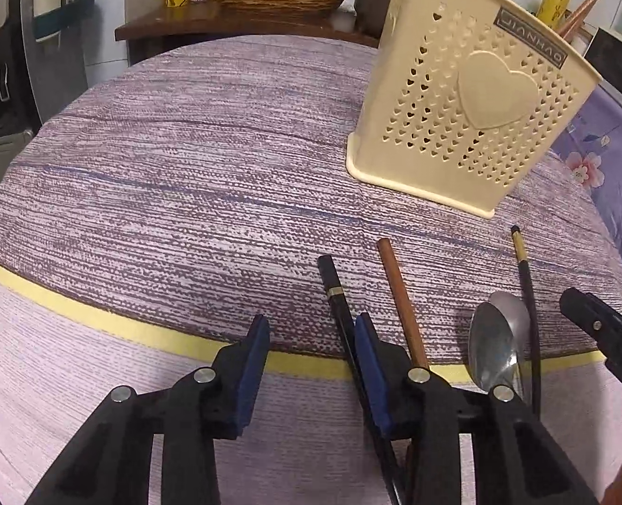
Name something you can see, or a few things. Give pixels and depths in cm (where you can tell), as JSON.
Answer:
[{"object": "thin gold ring", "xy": [336, 290]}, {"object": "round table", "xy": [171, 158], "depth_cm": 17.6}, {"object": "shiny metal spoon", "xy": [498, 342], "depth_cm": 12.5}, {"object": "raised heart", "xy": [477, 97], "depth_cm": 12.8}, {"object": "reddish-brown wooden chopstick", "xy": [399, 295], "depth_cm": 14.7}]

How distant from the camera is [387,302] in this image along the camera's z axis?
148mm

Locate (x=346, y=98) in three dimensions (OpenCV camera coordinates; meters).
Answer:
(0.036, -0.160, 0.270)

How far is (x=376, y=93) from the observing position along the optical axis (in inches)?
5.83

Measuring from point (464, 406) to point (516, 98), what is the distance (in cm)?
16.3

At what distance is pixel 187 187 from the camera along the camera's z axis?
167 millimetres

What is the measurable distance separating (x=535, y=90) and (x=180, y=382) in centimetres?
21.9

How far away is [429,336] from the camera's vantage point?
0.140 metres

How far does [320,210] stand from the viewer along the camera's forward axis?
0.175 metres

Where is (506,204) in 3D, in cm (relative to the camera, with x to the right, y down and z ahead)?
(18.4, -4.4, 22.4)

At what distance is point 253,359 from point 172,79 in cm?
30.3

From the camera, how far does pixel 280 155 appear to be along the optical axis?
19.7 centimetres

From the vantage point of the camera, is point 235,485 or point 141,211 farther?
point 141,211

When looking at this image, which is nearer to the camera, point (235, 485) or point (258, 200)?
point (235, 485)

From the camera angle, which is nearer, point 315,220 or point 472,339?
point 472,339

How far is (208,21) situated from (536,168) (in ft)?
2.299

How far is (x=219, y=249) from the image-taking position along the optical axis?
0.482ft

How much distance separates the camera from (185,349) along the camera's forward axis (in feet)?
0.379
